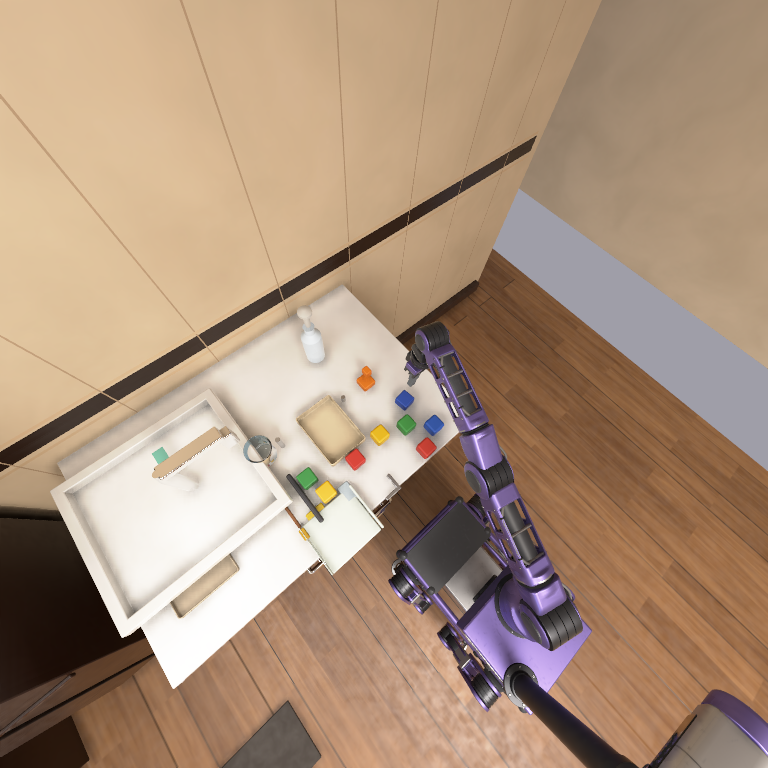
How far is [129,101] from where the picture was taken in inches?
23.39

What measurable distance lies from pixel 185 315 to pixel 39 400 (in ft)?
1.326

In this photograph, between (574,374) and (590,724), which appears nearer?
(590,724)

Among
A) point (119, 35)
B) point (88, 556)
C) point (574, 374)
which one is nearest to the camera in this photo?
point (119, 35)

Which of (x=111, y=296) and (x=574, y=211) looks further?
(x=574, y=211)

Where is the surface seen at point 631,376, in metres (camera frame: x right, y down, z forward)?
(1.647, -0.050, 2.322)

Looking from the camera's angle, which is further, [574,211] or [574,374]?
[574,211]

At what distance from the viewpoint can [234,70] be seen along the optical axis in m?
0.661

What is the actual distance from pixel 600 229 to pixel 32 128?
3.202 metres

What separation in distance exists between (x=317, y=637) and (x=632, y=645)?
5.038 feet

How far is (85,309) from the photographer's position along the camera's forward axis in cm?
79.8

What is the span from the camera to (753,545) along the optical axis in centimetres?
192.7

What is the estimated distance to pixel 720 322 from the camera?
2.452 m

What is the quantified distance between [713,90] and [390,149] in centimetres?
206.9

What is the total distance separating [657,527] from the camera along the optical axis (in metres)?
1.939

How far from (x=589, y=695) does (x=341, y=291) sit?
214.9cm

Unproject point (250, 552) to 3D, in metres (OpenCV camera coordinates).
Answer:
(-0.386, 0.487, 1.008)

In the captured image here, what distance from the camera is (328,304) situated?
1.371 meters

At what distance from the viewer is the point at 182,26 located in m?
0.571

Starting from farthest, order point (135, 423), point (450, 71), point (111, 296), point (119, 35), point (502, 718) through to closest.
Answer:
point (502, 718), point (135, 423), point (450, 71), point (111, 296), point (119, 35)

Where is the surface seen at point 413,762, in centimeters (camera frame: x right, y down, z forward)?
(12.7, 162.3, 149.6)

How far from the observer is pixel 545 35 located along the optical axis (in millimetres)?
1158

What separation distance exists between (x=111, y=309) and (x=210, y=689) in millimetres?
1709
